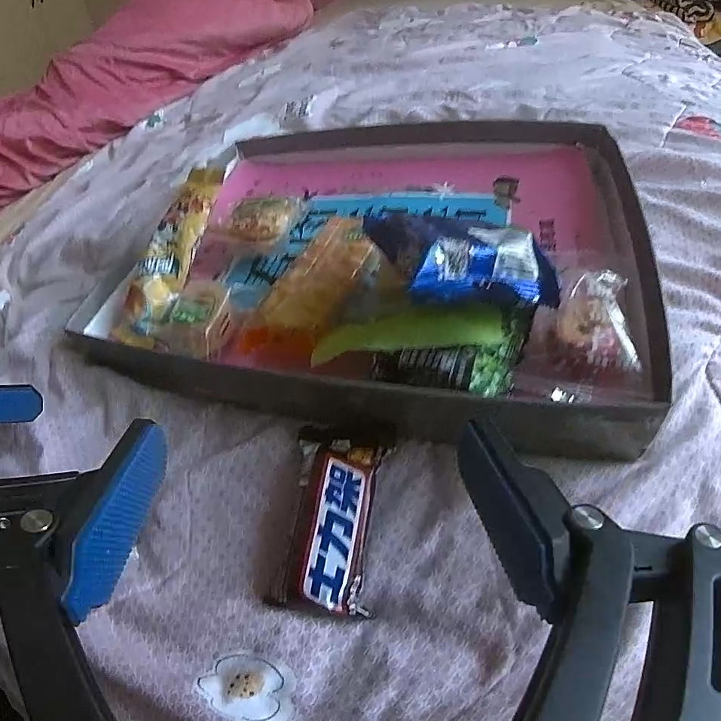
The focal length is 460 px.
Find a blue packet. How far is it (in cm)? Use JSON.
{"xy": [447, 258], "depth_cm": 15.3}
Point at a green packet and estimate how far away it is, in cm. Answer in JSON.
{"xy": [439, 326], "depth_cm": 17.0}
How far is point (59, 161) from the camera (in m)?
0.662
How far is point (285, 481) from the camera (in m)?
0.180
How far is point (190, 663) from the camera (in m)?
0.127
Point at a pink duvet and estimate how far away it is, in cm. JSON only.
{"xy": [179, 30], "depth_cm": 69.3}
